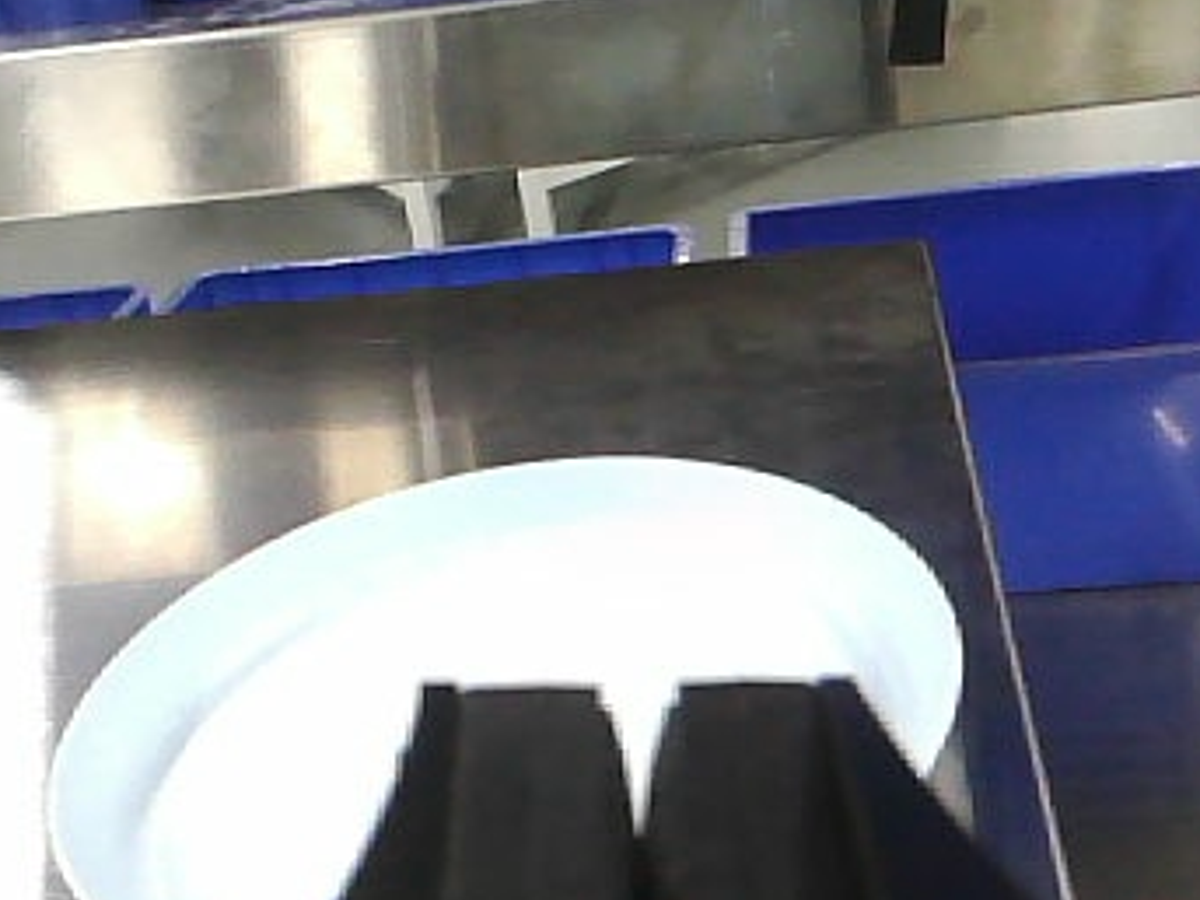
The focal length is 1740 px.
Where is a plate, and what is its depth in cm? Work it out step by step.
Pixel: (225, 768)
Edge pixels: (56, 859), (901, 540)
Size in the image = sqrt((901 - 56)**2 + (859 - 540)**2) = 903 px
Real size ~ 18.2 cm
Distance = focal length * real size / size in the image = 1740 * 18.2 / 903 = 35.1 cm
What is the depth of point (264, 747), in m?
0.369
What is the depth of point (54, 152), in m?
0.600
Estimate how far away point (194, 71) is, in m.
0.581
